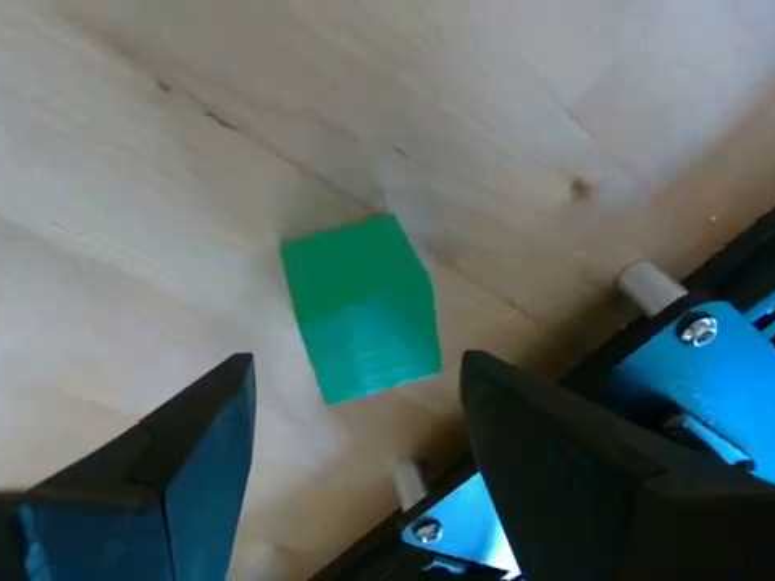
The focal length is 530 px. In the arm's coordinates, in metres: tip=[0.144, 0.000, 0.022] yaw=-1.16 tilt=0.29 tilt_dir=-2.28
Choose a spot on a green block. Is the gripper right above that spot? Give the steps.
Green block: at (359, 283)
Spot straight below the gripper: (350, 333)
Error right in the image ≈ 0.004 m
Error up in the image ≈ 0.008 m
Image right, in the arm's axes = (cos(yaw), sin(yaw)) = (cos(-1.16), sin(-1.16)) = (0.399, -0.917)
Image up, in the arm's axes = (-sin(yaw), cos(yaw)) = (0.917, 0.399)
Move = error right × image right + error up × image up = 0.004 × (0.399, -0.917) + 0.008 × (0.917, 0.399) = (0.009, 0.000) m
Goal = tip + move = (0.144, 0.000) + (0.009, 0.000) = (0.153, 0.000) m
Distance to move = √(0.009² + 0.000²) = 0.009 m
Lined up (within 0.02 m)? 0.009 < 0.02, so yes
